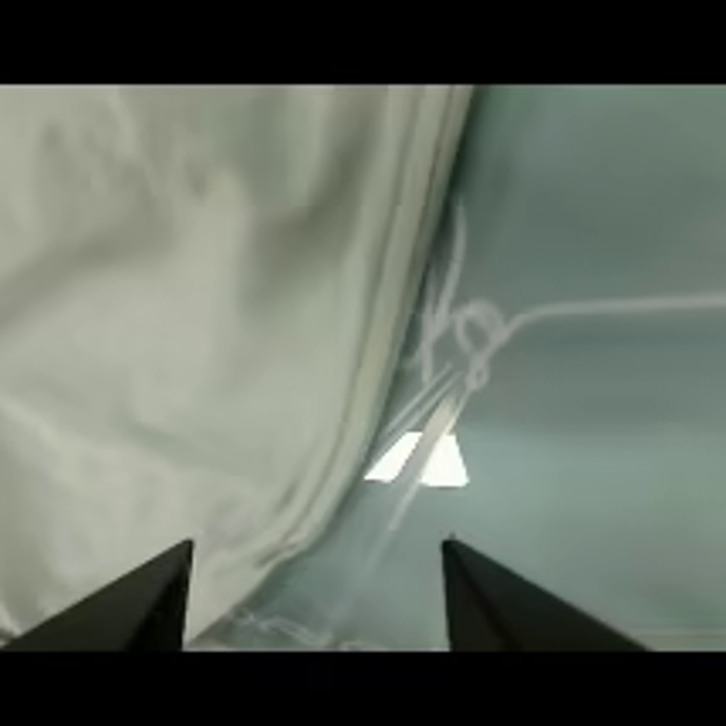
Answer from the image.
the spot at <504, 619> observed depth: 6 in
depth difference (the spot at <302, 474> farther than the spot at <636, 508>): 2 in
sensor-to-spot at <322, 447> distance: 9 in
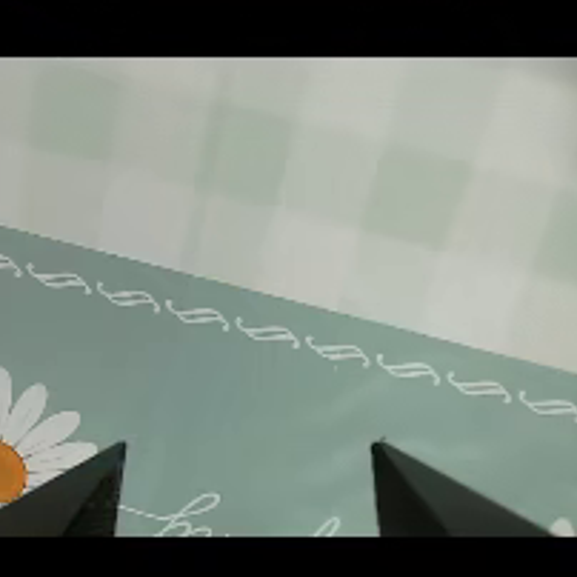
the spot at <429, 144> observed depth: 12 in
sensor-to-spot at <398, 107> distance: 12 in
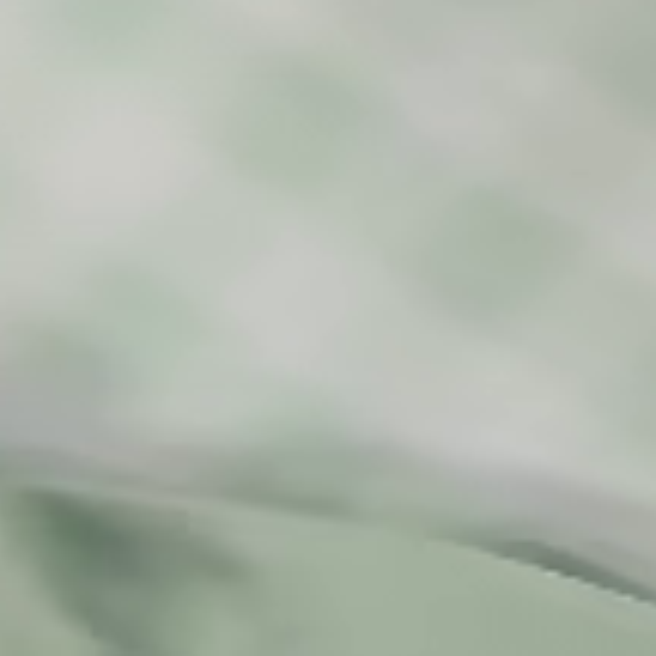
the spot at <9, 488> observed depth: 16 in
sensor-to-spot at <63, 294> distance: 17 in
